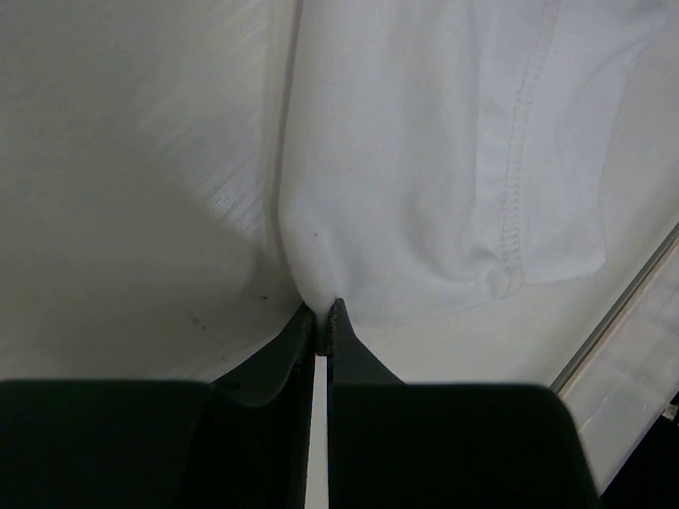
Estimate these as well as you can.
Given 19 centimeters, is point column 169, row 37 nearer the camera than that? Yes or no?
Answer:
Yes
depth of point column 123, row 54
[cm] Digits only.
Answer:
9
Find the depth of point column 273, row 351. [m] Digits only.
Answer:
0.09
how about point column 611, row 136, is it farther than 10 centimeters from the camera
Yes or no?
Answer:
Yes
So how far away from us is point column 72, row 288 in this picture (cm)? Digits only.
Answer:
10
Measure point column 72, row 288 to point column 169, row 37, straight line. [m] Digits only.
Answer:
0.06
